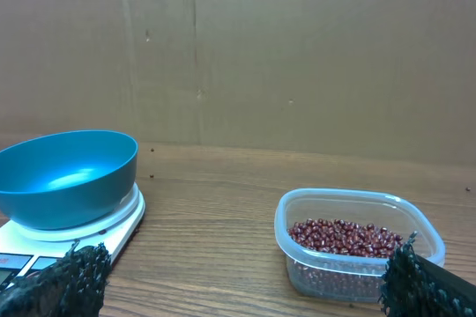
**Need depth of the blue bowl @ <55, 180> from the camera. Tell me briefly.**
39.6cm from the camera.

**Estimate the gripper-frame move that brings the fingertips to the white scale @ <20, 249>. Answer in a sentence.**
Move the gripper 25.3cm to the left, 15.0cm down and 16.7cm forward.

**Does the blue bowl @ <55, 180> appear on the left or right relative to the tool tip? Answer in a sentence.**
I'm going with left.

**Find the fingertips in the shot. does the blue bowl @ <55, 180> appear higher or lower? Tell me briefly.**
In the shot, the blue bowl @ <55, 180> appears higher than the fingertips.

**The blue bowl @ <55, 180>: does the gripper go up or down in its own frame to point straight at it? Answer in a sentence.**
In the end effector's frame, the vertical direction toward the blue bowl @ <55, 180> is down.

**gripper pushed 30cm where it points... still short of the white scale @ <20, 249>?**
no

